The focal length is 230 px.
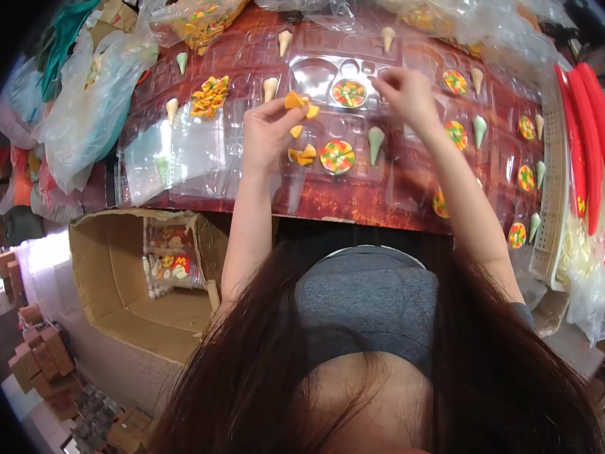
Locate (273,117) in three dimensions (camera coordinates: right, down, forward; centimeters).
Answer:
(-4.3, -15.4, 30.2)

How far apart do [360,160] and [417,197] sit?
0.122m

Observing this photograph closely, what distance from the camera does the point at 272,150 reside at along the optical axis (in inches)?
10.94

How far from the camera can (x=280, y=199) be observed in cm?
41.9

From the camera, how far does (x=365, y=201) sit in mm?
396

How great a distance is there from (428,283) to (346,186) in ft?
0.779

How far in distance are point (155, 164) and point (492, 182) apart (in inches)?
27.12

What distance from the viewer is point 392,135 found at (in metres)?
0.367

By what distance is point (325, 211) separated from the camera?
0.408 m

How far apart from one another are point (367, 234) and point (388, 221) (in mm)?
45

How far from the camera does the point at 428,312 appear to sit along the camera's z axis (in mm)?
182

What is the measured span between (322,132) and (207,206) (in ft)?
0.841

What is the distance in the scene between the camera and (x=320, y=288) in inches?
9.03

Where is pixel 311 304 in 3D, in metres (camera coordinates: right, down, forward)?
(0.008, 0.075, 0.218)

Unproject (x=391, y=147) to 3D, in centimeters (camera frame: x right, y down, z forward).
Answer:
(15.1, -14.0, 37.1)

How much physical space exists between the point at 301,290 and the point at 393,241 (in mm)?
237

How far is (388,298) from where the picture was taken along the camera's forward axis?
0.203 metres

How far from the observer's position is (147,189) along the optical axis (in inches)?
16.71
